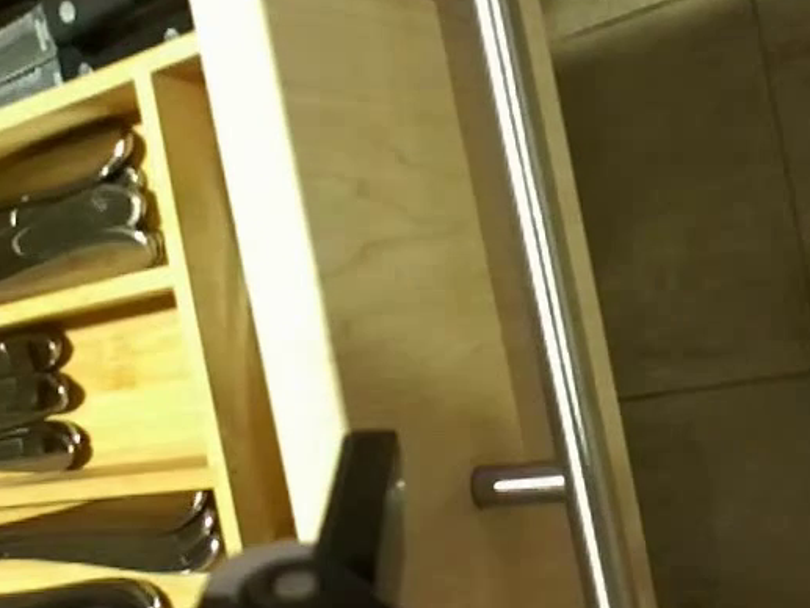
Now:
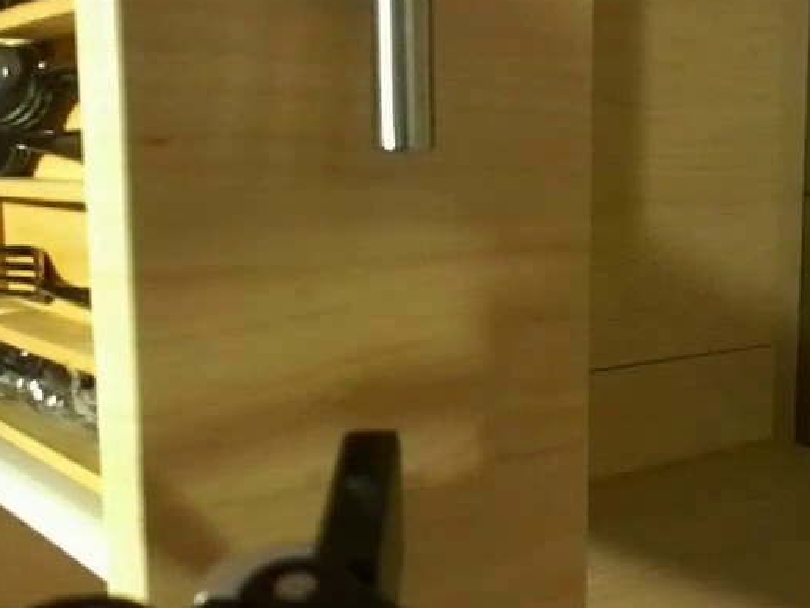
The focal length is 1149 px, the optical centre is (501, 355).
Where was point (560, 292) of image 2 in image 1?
out of view
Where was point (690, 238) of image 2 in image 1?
hidden
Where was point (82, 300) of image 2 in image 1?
out of view
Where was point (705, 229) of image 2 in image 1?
hidden
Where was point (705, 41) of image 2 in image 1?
hidden
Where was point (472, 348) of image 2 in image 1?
out of view
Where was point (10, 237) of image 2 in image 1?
out of view
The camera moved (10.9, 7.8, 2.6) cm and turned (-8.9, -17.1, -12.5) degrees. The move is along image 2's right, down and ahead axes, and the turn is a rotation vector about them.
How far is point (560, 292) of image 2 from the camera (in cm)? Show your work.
Same point in image 1: out of view, so can't triangulate
Estimated depth ≈ 28.2 cm
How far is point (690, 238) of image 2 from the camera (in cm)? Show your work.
Same point in image 1: hidden, so can't triangulate
Estimated depth ≈ 90.6 cm
